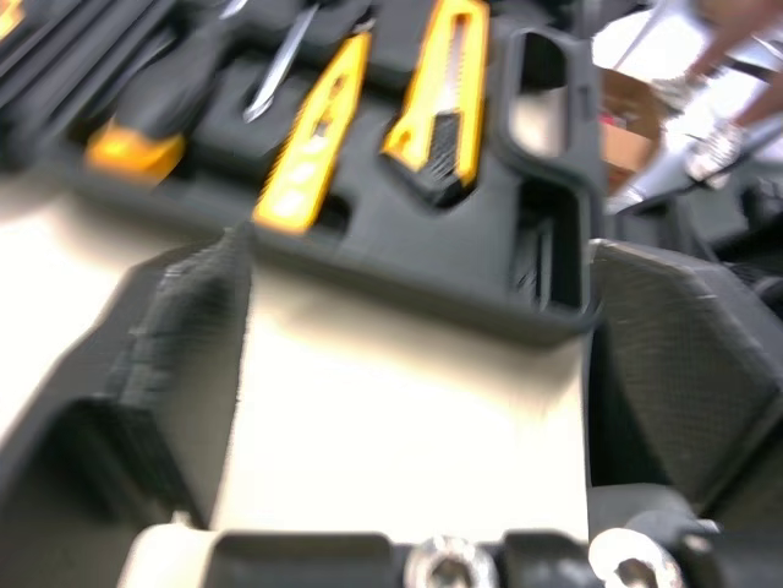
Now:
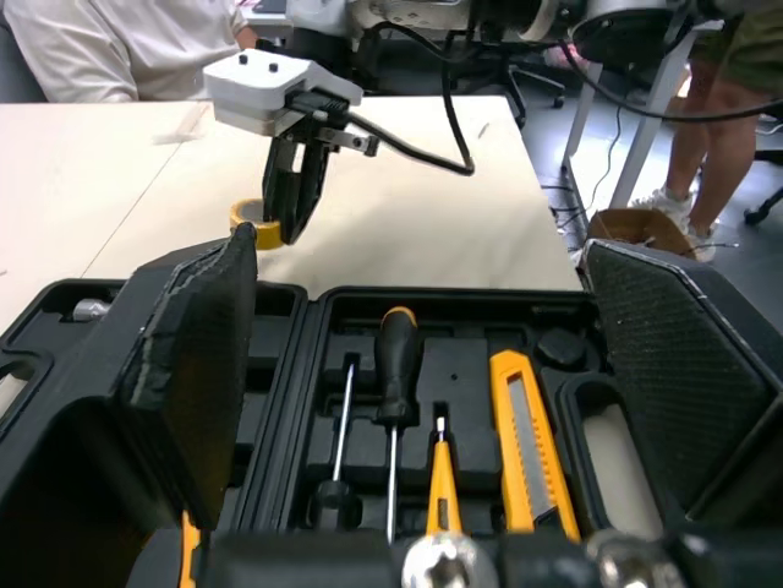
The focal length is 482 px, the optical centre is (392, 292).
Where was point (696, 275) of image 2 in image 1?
on the gripper
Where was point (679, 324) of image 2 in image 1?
on the gripper
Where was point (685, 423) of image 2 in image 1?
on the gripper
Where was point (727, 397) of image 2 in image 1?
on the gripper
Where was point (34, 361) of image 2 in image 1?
out of view
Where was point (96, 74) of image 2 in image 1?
out of view
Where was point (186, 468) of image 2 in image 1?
on the gripper
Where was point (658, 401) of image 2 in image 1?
on the gripper
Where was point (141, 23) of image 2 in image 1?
out of view
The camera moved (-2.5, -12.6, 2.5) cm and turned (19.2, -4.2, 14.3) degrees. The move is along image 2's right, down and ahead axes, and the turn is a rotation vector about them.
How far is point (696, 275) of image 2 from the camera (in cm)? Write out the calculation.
Match in image 1: it moves with the camera, so can't triangulate
Depth by eye ≈ 7.1 cm
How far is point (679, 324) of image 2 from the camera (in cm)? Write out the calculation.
Match in image 1: it moves with the camera, so can't triangulate
Depth by eye ≈ 7.0 cm
